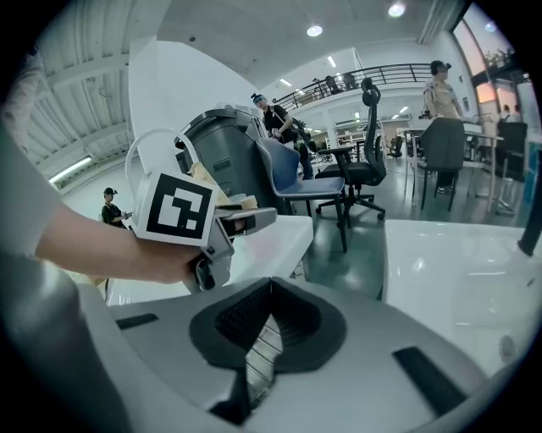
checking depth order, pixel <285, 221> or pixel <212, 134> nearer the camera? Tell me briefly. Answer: That's pixel <285, 221>.
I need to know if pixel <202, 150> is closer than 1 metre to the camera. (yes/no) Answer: yes
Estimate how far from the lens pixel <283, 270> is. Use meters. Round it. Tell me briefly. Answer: Roughly 0.19 metres from the viewpoint.
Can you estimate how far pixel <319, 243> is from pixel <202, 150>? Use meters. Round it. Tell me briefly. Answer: It's about 1.00 metres.
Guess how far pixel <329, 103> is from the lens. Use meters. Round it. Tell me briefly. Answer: Maybe 3.52 metres.
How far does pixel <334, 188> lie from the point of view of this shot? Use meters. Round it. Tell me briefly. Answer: That's 0.64 metres.
